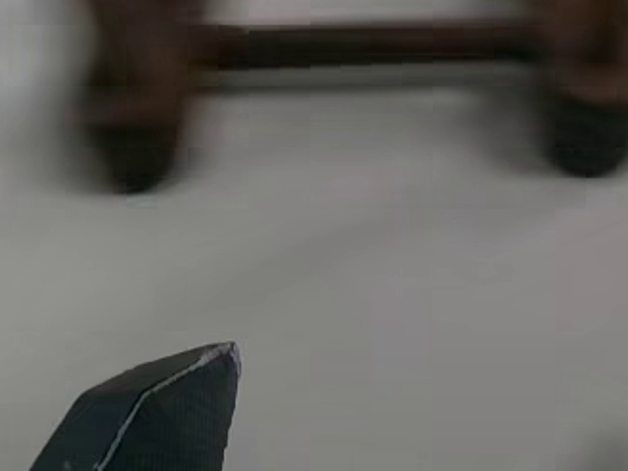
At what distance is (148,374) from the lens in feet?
0.282

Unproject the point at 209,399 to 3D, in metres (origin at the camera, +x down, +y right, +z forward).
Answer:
(0.020, -0.012, 0.091)

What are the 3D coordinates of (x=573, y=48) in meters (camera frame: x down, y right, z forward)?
(-0.038, 0.053, 0.152)

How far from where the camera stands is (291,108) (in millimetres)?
171

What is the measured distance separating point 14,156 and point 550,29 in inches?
4.52

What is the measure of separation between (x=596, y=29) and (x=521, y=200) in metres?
0.041

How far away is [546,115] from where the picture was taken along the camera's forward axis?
15.5cm

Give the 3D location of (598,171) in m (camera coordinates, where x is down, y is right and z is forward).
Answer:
(-0.013, 0.058, 0.149)

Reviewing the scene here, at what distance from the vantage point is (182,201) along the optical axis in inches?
6.10

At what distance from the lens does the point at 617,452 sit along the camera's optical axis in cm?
10.8

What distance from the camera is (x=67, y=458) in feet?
0.227

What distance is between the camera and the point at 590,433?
0.362 ft

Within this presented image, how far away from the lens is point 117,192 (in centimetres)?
15.9

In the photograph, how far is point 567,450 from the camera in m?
0.109

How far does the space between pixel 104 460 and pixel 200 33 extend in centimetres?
12.8

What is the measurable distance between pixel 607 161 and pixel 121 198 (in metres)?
0.098
